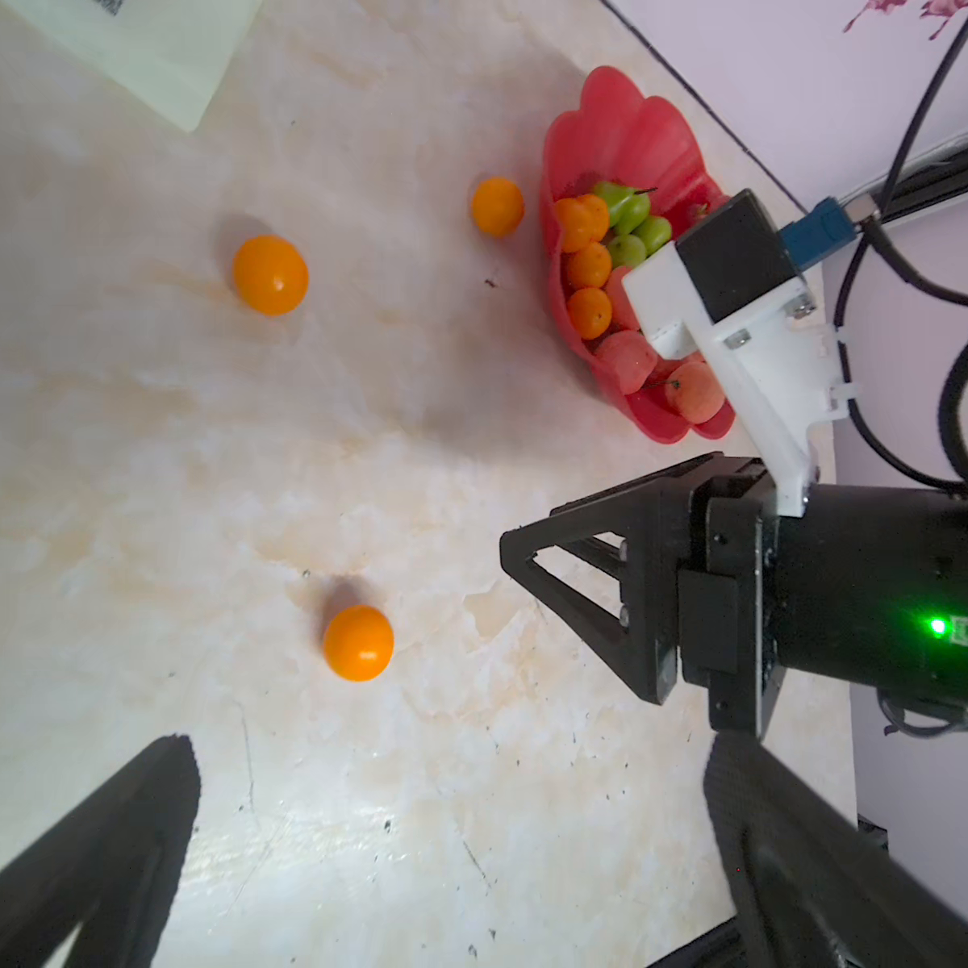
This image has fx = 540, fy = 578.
To push the orange located at (269, 264) toward the gripper, which side of it should your hand go on, left or right, as seen from the camera?
left
Which way should the gripper drift, left or right, to steer clear of the orange located at (269, 264)?
right
